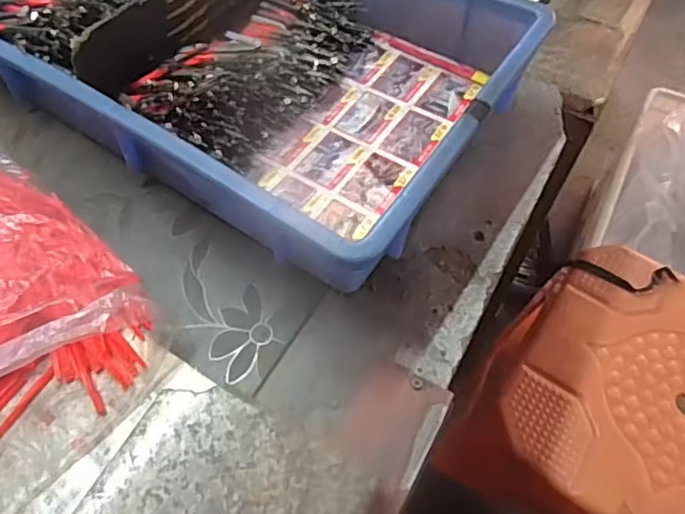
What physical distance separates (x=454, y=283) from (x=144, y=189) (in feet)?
0.825

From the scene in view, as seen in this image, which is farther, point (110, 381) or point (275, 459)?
point (110, 381)

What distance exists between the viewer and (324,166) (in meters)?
0.466

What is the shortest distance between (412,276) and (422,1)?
261mm

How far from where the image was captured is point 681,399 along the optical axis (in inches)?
23.02

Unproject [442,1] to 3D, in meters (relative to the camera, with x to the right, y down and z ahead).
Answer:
(0.087, -0.224, 0.501)

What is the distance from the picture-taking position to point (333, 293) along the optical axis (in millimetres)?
410

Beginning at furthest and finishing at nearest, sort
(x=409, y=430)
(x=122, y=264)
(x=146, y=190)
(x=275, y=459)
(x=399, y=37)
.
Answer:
(x=399, y=37) > (x=146, y=190) > (x=122, y=264) > (x=409, y=430) > (x=275, y=459)

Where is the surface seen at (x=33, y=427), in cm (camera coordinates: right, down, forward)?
(-19.0, 10.4, 35.7)

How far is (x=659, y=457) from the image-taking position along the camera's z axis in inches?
21.76

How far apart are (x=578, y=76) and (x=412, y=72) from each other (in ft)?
0.500

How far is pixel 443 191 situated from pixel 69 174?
0.304 meters

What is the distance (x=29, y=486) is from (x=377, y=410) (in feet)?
0.681

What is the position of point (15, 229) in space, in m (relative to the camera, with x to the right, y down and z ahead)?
(-0.225, -0.019, 0.383)

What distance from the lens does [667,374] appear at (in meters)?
0.593

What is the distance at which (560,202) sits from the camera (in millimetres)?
1296

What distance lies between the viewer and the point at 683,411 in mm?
579

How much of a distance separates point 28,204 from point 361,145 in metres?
0.260

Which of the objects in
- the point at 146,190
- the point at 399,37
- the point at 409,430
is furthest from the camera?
the point at 399,37

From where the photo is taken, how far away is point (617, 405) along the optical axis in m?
0.572

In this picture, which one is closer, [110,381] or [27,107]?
[110,381]

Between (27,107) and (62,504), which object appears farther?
(27,107)

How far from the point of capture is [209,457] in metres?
0.328
